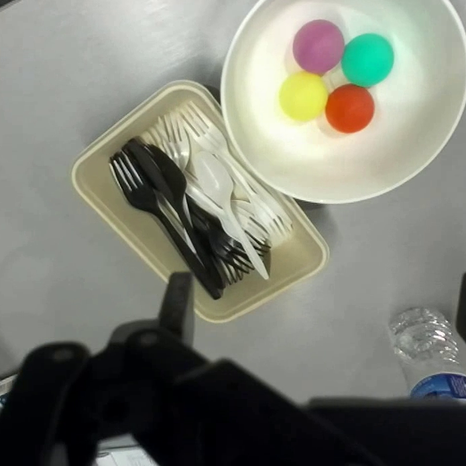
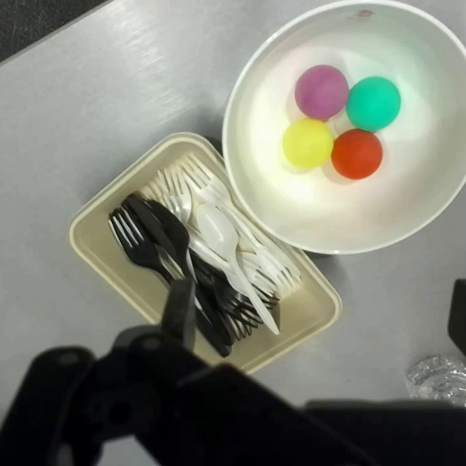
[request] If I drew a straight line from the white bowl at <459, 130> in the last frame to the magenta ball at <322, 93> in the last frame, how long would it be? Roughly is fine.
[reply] roughly 0.10 metres
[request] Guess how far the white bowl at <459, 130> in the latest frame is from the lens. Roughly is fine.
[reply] About 0.34 metres.
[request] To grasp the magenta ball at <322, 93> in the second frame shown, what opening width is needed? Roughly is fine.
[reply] About 0.04 metres across.
